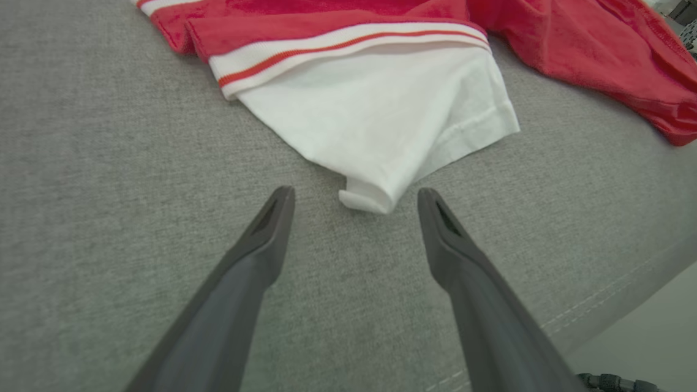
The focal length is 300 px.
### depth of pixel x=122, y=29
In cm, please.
13.4 cm.

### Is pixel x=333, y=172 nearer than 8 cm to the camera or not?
Nope.

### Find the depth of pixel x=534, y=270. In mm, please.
143 mm.

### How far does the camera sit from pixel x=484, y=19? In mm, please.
193 mm.

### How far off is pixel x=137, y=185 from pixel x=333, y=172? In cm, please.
7.4 cm.

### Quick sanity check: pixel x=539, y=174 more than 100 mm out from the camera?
Yep.

